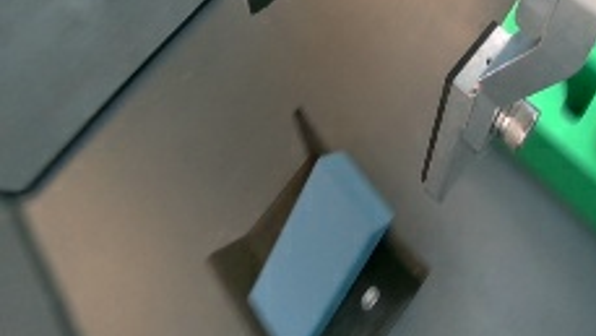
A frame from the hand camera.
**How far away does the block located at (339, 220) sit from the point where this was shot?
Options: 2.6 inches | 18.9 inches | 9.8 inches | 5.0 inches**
9.8 inches

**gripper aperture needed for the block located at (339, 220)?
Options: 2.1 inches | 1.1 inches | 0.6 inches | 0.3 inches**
2.1 inches

